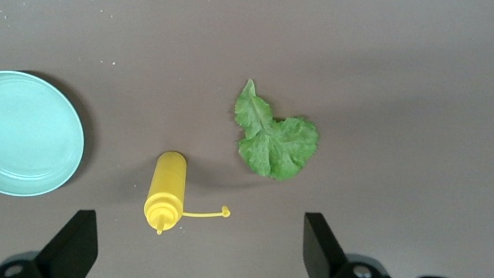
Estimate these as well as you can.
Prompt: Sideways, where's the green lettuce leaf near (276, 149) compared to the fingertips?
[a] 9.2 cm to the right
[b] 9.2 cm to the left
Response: a

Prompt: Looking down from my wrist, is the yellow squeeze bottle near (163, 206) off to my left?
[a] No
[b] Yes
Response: b

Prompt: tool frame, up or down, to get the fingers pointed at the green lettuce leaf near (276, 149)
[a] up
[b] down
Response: b

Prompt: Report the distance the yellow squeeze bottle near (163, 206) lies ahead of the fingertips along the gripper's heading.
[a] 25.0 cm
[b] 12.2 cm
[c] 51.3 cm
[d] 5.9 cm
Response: a

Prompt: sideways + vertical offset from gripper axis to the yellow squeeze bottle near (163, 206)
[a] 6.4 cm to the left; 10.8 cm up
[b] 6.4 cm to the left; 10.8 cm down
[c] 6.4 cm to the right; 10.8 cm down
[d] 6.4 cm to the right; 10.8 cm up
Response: b

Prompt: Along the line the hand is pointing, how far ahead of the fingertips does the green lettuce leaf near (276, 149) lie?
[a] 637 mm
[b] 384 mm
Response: b

